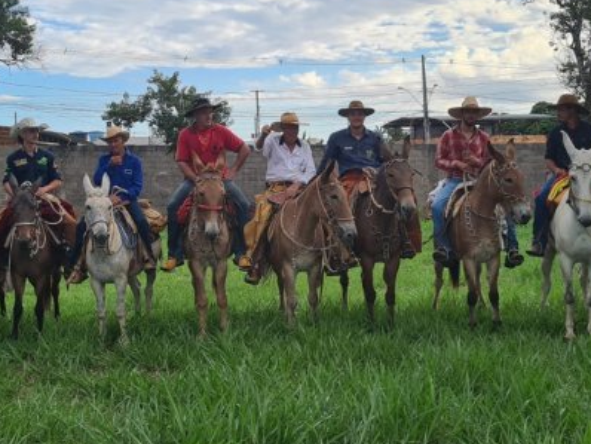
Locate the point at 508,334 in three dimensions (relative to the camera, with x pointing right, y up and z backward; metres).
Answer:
(2.16, -1.14, -8.87)

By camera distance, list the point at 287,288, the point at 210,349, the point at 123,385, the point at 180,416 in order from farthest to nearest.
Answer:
the point at 287,288 > the point at 210,349 > the point at 123,385 > the point at 180,416

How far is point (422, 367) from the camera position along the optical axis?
657 centimetres

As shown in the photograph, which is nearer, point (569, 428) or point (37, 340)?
point (569, 428)

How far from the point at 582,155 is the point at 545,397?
3932mm

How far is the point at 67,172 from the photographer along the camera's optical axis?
30425 mm

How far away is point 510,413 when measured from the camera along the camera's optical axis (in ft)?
18.0

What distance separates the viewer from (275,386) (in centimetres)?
611

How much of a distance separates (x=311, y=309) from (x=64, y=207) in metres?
3.24

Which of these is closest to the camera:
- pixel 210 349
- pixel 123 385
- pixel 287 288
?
pixel 123 385

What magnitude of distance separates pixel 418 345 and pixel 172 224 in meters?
3.84

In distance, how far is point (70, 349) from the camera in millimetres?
8515

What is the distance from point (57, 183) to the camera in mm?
10568

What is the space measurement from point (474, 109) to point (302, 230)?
2.72 metres

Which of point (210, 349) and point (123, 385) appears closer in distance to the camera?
point (123, 385)

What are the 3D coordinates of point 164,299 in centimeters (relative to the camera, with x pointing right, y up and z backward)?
(-200, -116, -1297)

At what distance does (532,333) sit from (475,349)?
1.82 m

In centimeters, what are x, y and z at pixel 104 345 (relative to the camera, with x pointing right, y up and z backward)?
(-197, -126, -882)

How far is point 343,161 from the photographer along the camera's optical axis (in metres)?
10.6

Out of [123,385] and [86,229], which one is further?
[86,229]

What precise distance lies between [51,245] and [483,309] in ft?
17.3

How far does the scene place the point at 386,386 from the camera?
587cm

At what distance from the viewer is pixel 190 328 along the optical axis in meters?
9.73
